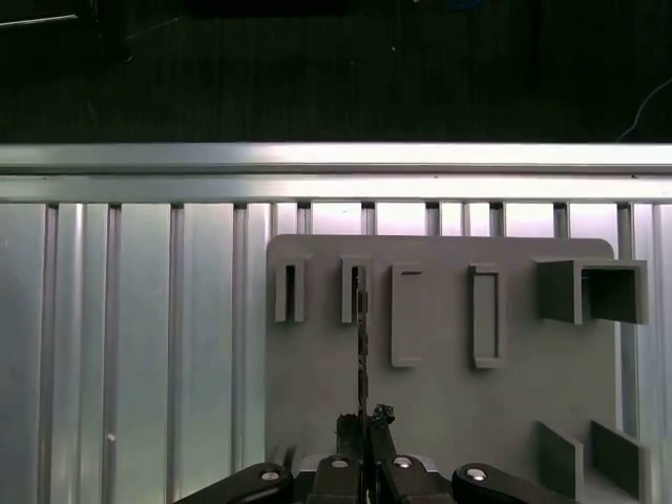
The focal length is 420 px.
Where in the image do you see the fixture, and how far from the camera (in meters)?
(440, 387), 0.245 meters

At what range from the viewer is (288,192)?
25.6 cm

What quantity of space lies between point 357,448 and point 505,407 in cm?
14.4

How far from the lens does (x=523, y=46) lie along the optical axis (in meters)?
1.09

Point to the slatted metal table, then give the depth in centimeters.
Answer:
(137, 316), 25.4 centimeters

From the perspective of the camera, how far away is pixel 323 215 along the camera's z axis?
0.26m

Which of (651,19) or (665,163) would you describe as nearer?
(665,163)

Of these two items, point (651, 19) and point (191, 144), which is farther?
point (651, 19)

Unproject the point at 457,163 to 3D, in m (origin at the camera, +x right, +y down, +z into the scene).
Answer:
(0.075, -0.058, 0.255)

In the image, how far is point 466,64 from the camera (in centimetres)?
108.5

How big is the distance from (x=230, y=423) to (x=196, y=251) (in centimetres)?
10.7

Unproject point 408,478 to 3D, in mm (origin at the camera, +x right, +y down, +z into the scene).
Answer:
(19, 56, 105)

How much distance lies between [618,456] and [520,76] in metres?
1.10

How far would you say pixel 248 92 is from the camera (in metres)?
1.08

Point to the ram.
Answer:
[359, 348]

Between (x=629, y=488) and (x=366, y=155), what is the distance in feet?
0.75

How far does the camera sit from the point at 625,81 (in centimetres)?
109.2

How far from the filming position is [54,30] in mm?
1095

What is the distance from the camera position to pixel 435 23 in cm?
109.1
